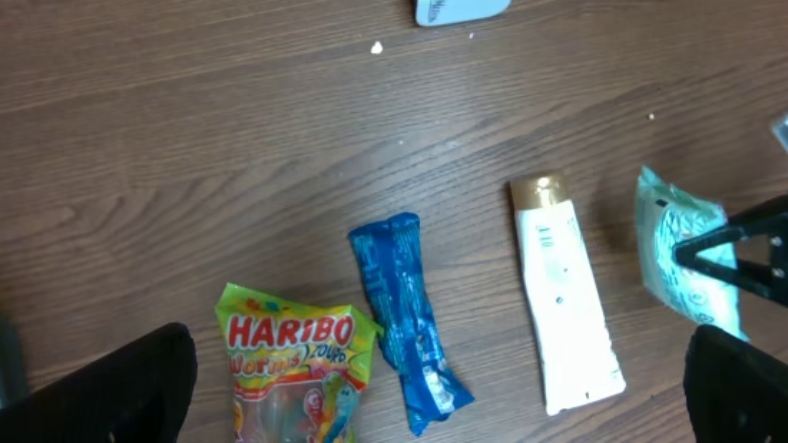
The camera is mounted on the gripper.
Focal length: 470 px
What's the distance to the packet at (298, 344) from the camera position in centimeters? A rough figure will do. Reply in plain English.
The packet at (298, 344) sits about 36 centimetres away.
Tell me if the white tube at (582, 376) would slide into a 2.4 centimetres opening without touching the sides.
No
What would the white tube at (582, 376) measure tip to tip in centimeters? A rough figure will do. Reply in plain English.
I'd say 21 centimetres.
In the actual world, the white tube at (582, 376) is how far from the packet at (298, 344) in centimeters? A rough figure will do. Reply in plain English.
I get 25 centimetres.
